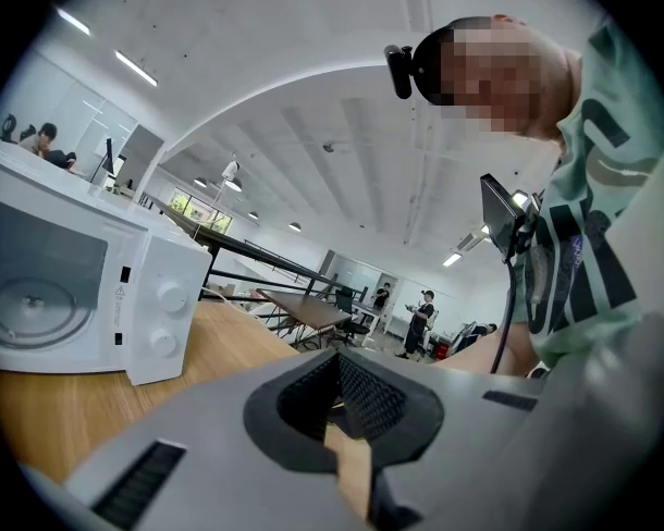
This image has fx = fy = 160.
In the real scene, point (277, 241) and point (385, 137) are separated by 216.1 in, point to point.
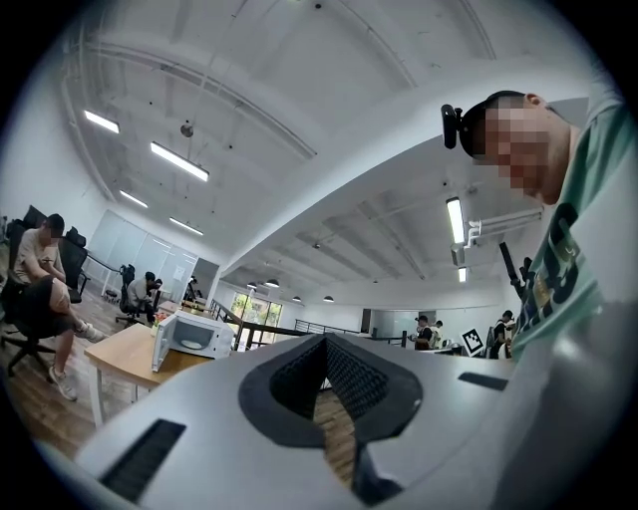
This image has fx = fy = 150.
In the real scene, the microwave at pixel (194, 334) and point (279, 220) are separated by 62.4 in, point to point.
